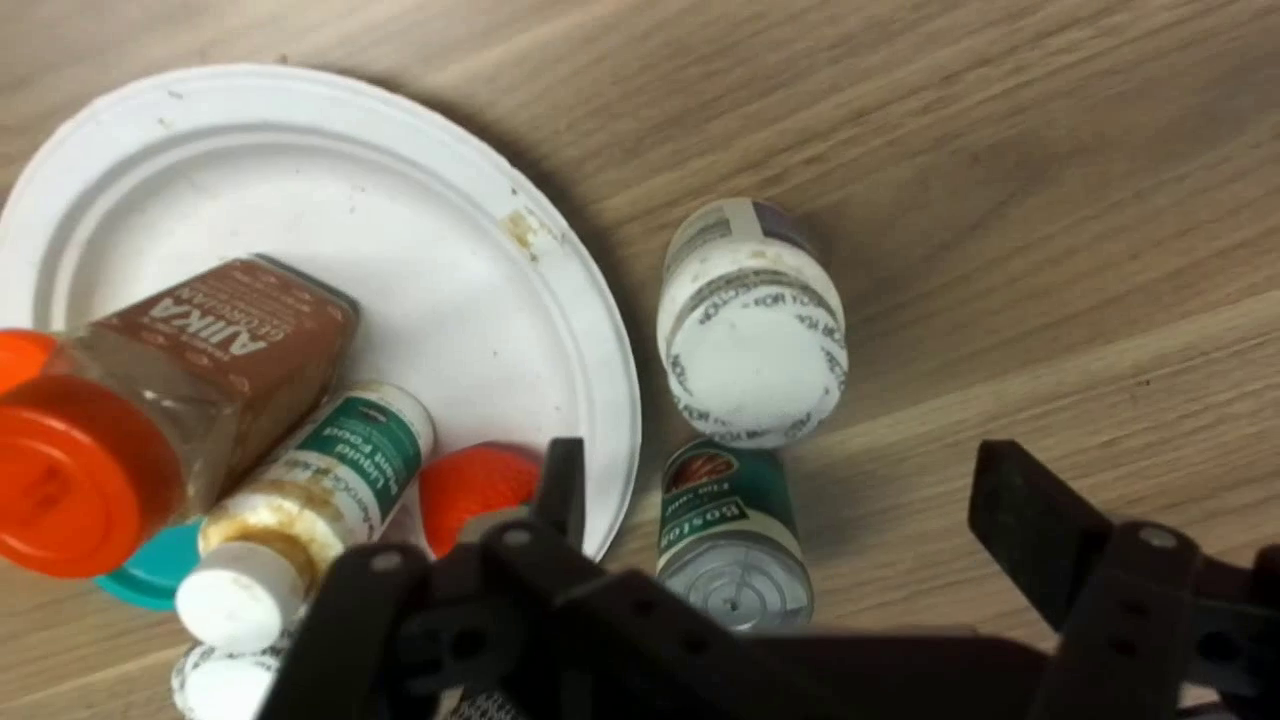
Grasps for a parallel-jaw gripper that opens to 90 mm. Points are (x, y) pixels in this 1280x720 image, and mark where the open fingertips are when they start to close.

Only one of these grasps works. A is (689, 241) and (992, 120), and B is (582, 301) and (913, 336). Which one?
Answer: B

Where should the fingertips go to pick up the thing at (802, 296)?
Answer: [[628, 343], [881, 292]]

